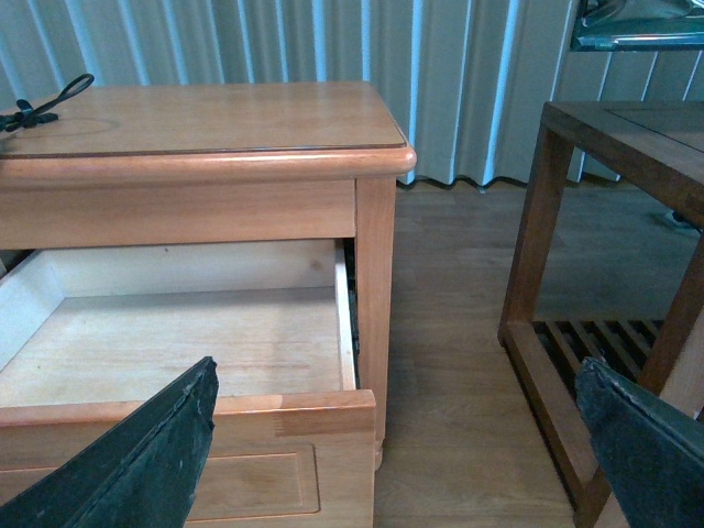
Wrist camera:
Prompt: How far is the point at 474,76 from the point at 166,227 (millimeters)? Return JSON.
Response: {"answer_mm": 1364}

Prompt: So how far is the point at 513,68 from the point at 55,218 (millimeters)? Return JSON.
Response: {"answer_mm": 1481}

Prompt: Need depth of the point at 513,68 from the camera. (Unit: millimeters) Return JSON.
Response: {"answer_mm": 1466}

Prompt: As seen in the photo, which lies farther from the camera: the point at 166,227 or the point at 666,224? Return JSON.
Response: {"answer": "point at 666,224"}

Prompt: Depth of the point at 545,356 from the viewer (millimeters)? Return JSON.
Response: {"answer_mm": 788}

Prompt: Of the two, the point at 29,463 and the point at 474,76, which is closest to the camera? Return JSON.
Response: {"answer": "point at 29,463"}

